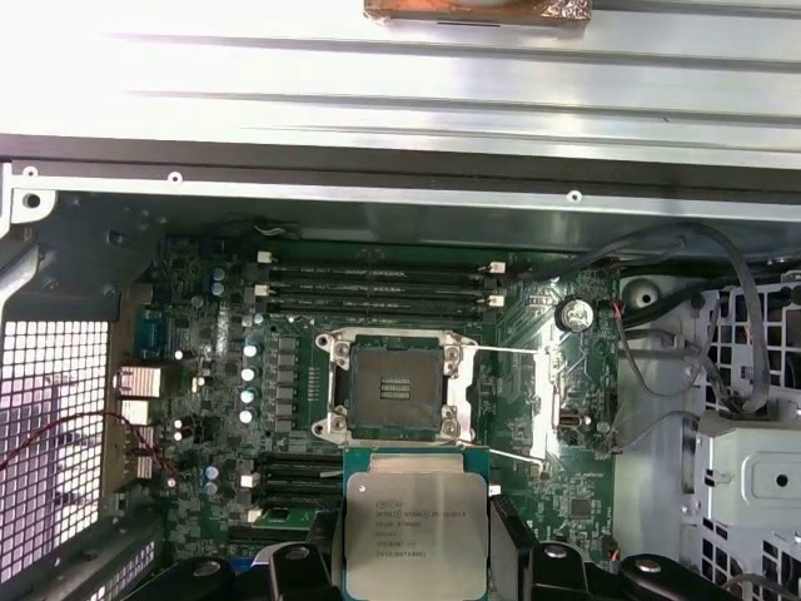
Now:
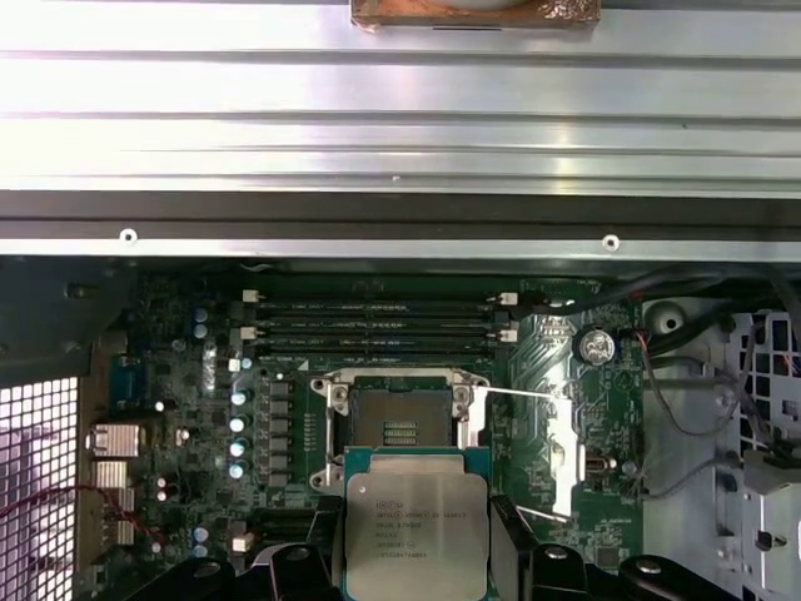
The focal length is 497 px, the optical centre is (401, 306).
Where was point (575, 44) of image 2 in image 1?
[566, 41]
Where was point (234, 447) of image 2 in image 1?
[245, 395]
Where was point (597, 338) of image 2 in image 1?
[577, 307]
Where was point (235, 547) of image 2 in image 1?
[243, 483]
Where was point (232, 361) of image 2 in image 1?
[245, 317]
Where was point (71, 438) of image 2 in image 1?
[101, 376]
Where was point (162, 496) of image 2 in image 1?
[178, 436]
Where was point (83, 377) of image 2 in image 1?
[113, 323]
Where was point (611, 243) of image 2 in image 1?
[574, 197]
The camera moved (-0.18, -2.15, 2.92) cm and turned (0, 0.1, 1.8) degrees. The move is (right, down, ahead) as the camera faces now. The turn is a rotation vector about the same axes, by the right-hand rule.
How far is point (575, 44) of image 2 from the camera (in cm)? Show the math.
Match in image 1: (566, 41)
Lens distortion: small
With the camera's turn undone = (566, 41) rotated by (0, -0.1, -1.8) degrees = (557, 36)
Shift in x = 557 − 575 = -18 px
Pixels from centre = 557 − 401 = 156 px
Depth = (focal length × move right − pixels from centre × move ahead) / shift = (497 × (-0.18) − 156 × 2.92) / (-18) = (-89.46 − 455.52) / (-18) = -544.98 / (-18) = 30.3 cm
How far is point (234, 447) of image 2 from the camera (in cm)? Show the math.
Match in image 1: (245, 395)
Lens distortion: small
With the camera's turn undone = (245, 395) rotated by (0, -0.1, -1.8) degrees = (247, 400)
Shift in y = 400 − 447 = -47 px
Pixels from centre = 400 − 306 = 94 px
Depth = (focal length × move down − pixels from centre × move ahead) / shift = (497 × (-2.15) − 94 × 2.92) / (-47) = (-1068.55 − 274.48) / (-47) = -1343.03 / (-47) = 28.6 cm
